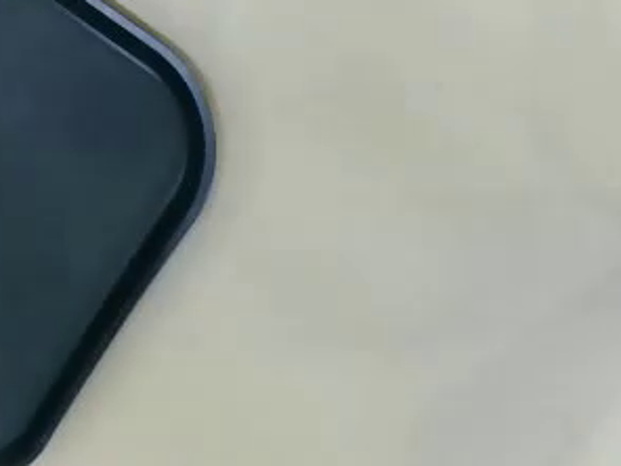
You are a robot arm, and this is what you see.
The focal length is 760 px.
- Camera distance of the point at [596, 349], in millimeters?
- approximately 388 millimetres
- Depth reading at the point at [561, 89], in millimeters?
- approximately 347 millimetres
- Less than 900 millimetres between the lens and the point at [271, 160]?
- yes
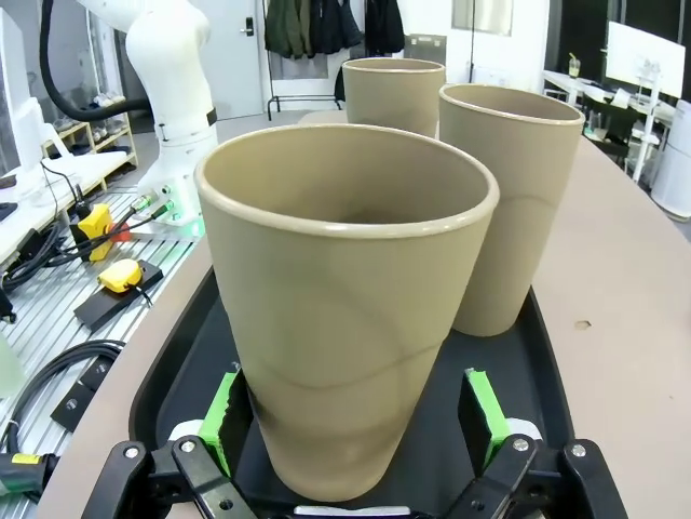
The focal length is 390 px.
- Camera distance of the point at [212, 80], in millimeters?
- approximately 3644 millimetres
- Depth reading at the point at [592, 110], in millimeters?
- approximately 2036 millimetres
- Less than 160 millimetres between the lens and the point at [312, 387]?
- yes
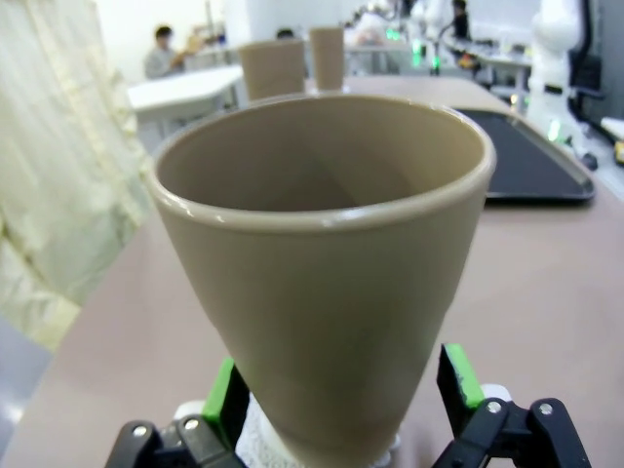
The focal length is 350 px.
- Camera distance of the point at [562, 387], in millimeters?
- approximately 168 millimetres
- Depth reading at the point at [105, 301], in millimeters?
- approximately 269 millimetres
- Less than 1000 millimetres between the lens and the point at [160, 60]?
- no
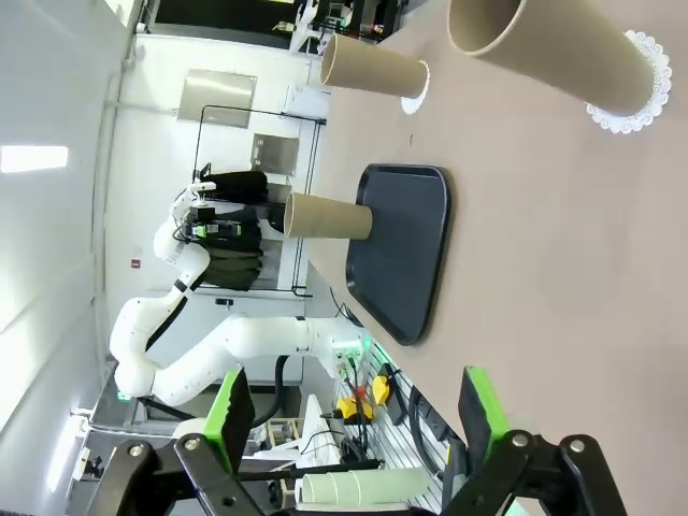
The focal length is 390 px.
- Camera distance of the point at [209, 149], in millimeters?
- approximately 3960 millimetres
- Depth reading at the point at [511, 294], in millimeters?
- approximately 379 millimetres
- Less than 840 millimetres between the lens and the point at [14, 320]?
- no
